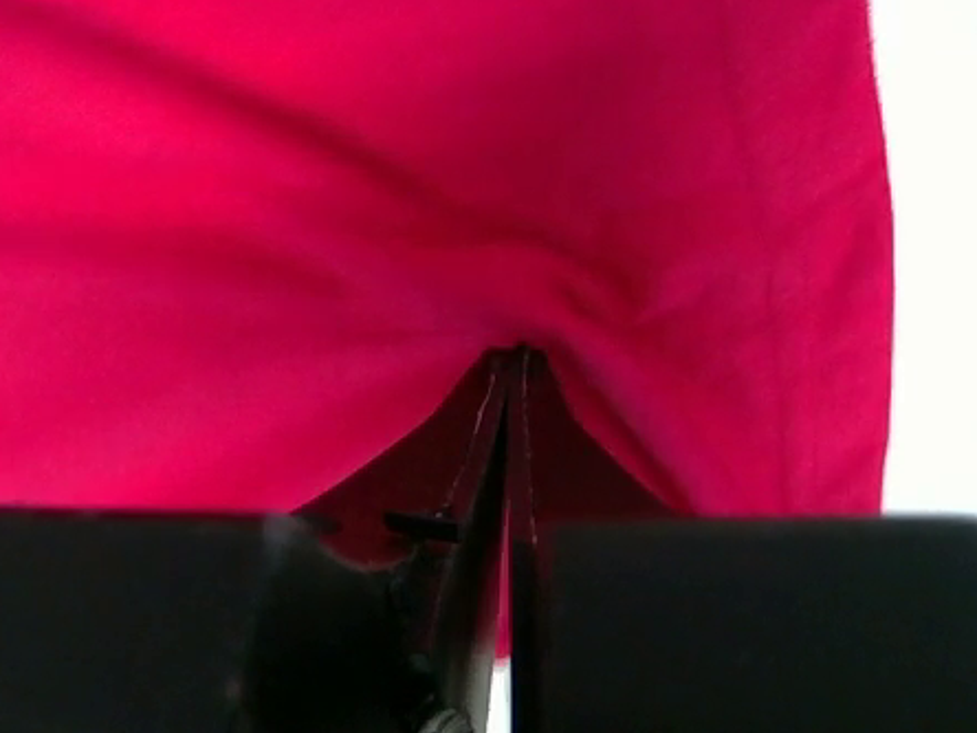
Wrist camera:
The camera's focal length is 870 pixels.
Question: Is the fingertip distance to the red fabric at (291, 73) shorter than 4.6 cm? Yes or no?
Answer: no

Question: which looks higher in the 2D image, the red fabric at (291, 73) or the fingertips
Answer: the red fabric at (291, 73)

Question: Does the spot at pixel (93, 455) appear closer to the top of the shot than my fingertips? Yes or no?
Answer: no

